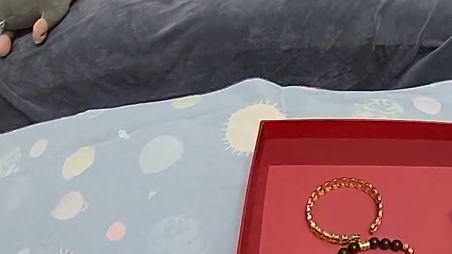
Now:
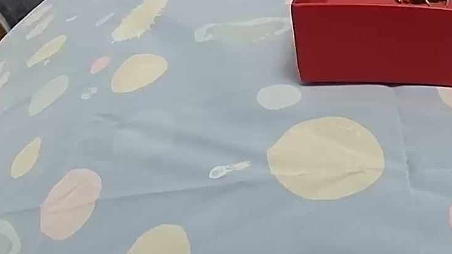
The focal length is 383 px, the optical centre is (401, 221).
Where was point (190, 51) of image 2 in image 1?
out of view
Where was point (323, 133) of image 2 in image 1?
out of view
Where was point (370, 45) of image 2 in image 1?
out of view
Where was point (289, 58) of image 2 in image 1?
out of view
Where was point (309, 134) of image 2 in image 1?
out of view
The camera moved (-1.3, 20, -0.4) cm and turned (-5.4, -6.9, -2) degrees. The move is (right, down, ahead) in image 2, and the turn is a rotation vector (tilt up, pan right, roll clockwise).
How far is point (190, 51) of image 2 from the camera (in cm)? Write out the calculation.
Match in image 1: out of view, so can't triangulate
Estimated depth ≈ 21.3 cm
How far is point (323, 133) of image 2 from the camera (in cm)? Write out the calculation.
Match in image 1: out of view, so can't triangulate
Estimated depth ≈ 18.0 cm
